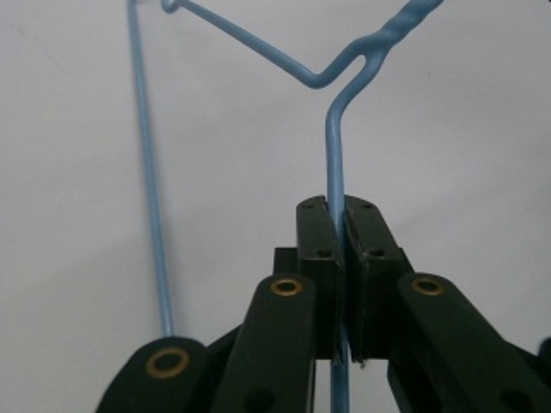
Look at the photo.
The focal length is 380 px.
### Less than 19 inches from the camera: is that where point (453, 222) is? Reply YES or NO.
YES

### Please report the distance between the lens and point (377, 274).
Maybe 7.6 centimetres.

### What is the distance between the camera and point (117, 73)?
Its depth is about 22.5 centimetres.

